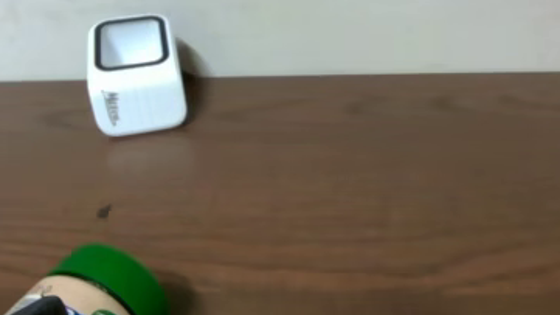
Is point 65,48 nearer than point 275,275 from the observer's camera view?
No

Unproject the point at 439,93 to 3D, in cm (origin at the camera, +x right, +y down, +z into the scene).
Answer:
(17.3, -6.9, 53.4)

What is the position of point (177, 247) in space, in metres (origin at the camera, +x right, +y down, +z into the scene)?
(-0.072, 0.064, 0.363)

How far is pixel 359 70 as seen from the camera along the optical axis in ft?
1.942

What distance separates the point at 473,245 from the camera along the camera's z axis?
0.335 meters

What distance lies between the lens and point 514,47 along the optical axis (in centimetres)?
55.2

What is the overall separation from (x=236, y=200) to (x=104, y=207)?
0.106 meters

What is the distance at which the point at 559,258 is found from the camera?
0.317m

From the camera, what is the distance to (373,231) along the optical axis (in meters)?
0.358

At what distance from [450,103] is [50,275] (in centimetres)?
40.6

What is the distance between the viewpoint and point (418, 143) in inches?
17.87

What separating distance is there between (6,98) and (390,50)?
45.5 centimetres

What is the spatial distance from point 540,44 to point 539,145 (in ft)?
0.569

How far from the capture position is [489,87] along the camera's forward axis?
0.539 m

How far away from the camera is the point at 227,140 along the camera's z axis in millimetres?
489

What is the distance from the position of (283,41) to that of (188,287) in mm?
343

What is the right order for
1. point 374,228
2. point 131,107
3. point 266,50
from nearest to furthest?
point 374,228 < point 131,107 < point 266,50

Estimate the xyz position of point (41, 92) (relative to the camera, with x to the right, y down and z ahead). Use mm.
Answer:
(-285, -78, 621)

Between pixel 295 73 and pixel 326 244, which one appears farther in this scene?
pixel 295 73

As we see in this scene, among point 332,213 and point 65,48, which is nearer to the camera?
point 332,213

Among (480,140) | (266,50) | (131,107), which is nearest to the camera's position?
(480,140)

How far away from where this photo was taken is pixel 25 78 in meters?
0.659

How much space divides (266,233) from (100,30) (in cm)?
30.6
